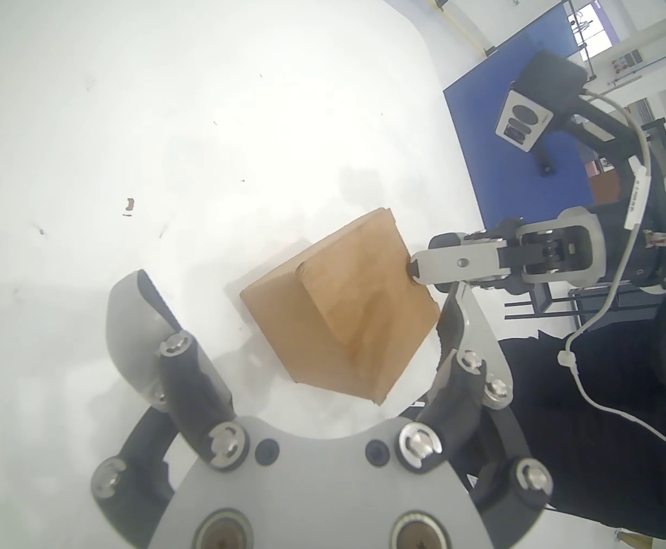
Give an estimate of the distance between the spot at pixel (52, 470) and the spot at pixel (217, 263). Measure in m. 0.131 metres
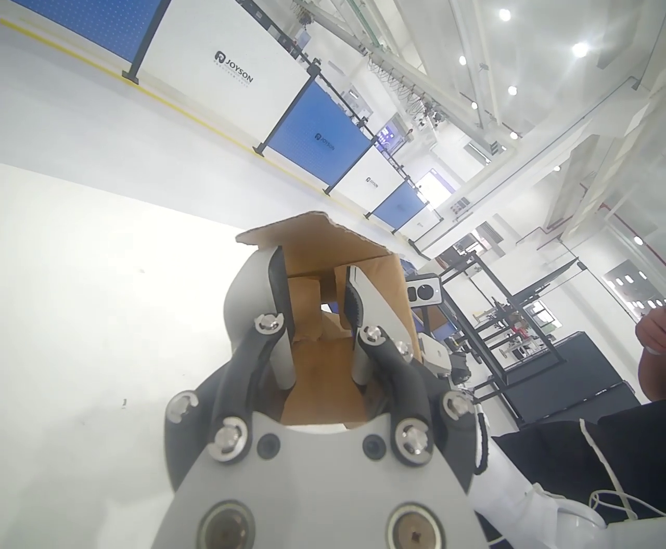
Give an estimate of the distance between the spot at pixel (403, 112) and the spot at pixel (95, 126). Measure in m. 6.073 metres
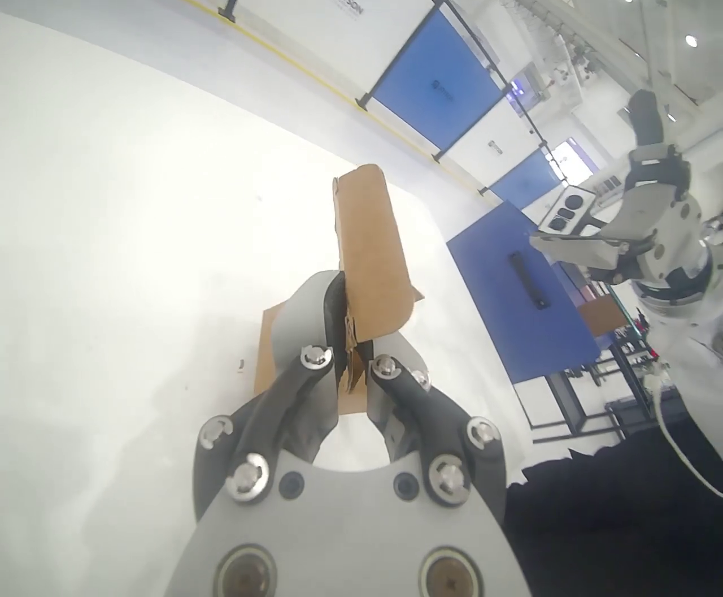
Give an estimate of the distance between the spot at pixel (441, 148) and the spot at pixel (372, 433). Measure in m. 4.134 metres
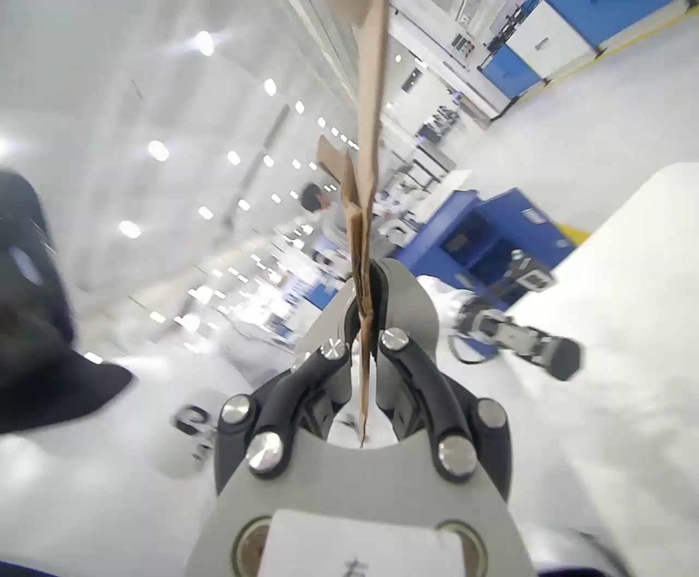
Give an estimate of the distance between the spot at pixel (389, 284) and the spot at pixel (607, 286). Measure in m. 0.663 metres
